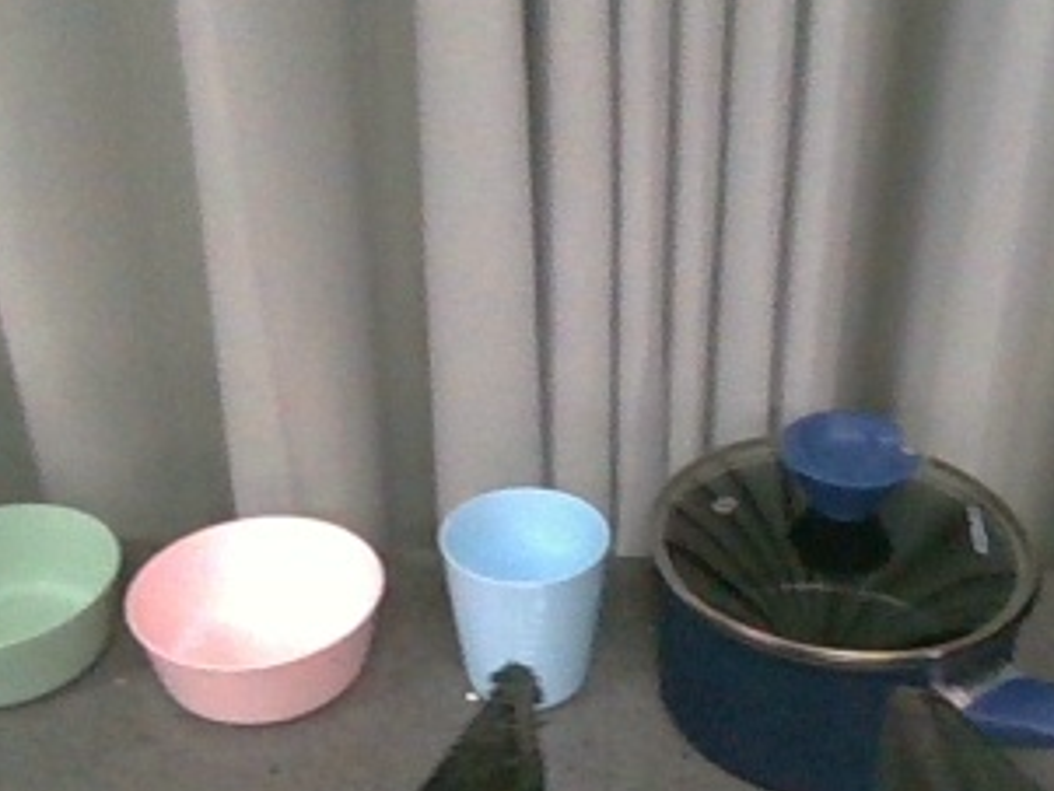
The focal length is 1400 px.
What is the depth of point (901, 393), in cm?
70.2
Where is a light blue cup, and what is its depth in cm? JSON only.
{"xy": [527, 547], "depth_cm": 66.1}
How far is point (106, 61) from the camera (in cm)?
64.6
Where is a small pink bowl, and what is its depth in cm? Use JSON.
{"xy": [257, 610], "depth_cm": 68.7}
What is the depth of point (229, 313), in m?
0.663
